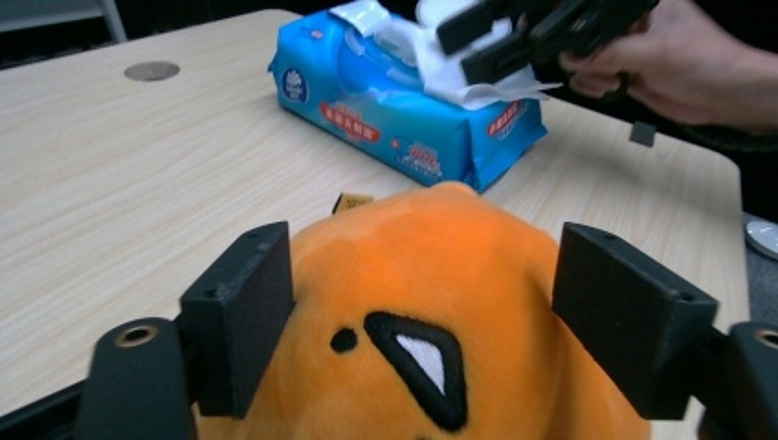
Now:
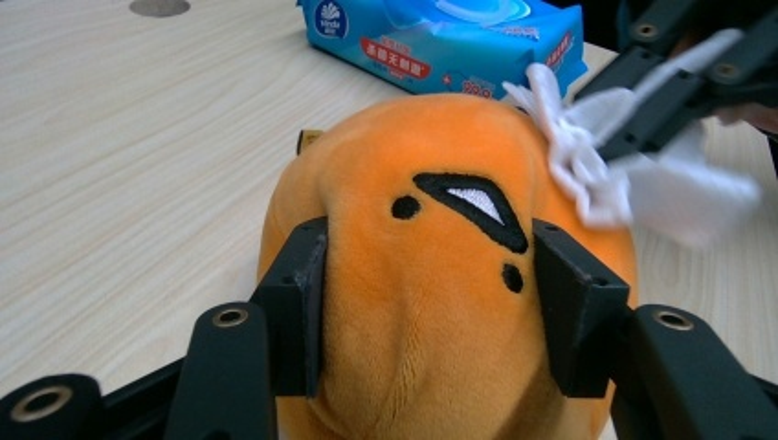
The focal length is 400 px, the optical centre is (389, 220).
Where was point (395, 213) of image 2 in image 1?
moved
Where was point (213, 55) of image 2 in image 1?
[187, 118]
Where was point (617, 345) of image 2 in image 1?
on the gripper
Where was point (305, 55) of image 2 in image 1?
[275, 116]
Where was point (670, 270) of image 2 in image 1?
hidden
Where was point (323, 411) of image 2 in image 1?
out of view
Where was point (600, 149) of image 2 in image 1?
moved
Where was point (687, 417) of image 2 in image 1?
on the gripper
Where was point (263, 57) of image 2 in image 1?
[233, 119]
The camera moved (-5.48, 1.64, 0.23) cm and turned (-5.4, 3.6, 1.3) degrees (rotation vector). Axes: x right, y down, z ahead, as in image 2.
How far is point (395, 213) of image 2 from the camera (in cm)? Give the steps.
Same point in image 1: it moved, so can't triangulate
Depth ~ 8.8 cm
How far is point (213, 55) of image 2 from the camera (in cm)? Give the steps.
Same point in image 1: (187, 118)
Lens distortion: small
Without the rotation = (187, 118) rotated by (5.4, -3.6, -1.3) degrees = (145, 78)
Shift in x = 145 - 213 = -68 px
Pixels from centre = 145 - 389 = -244 px
Depth = (focal length * move right - pixels from centre * move ahead) / shift = (400 * (-5.48) - (-244) * 0.23) / (-68) = (-2192 - (-56.12)) / (-68) = -2135.88 / (-68) = 31.4 cm
